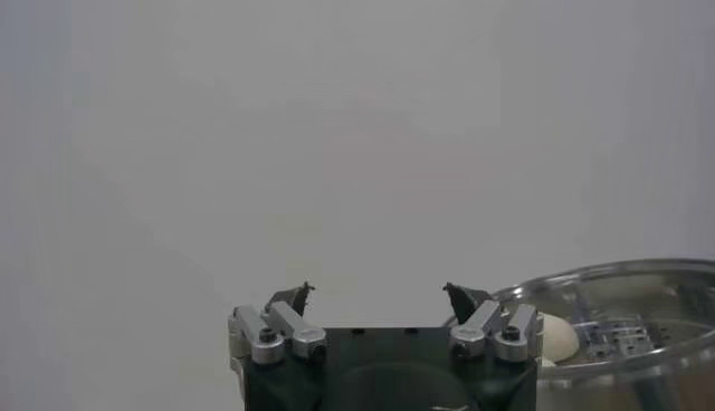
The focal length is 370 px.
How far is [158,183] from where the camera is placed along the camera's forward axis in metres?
0.642

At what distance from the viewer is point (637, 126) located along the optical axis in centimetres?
68.1

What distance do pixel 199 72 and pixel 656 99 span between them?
2.763ft

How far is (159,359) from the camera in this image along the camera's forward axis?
2.110 feet

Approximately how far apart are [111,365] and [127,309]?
0.336ft

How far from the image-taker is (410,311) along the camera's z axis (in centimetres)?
65.9

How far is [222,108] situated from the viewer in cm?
64.6

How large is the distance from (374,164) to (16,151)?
61.9 cm

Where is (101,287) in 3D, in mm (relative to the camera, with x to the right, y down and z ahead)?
(-453, 141, 639)

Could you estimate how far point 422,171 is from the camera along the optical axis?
2.174 ft

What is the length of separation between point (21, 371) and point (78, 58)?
55.1cm

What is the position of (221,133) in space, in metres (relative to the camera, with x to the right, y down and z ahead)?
(-0.243, -0.130, 0.646)

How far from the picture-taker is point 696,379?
0.251 m

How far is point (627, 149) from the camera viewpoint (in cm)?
67.8
